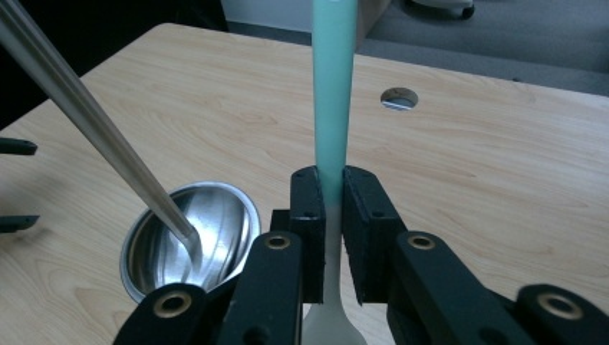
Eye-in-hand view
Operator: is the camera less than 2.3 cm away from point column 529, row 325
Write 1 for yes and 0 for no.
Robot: 0
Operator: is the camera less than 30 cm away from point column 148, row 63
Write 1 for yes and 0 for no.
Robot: 0
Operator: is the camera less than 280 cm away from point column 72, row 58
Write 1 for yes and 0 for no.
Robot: 1
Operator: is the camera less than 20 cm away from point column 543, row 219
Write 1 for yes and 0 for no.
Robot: 0
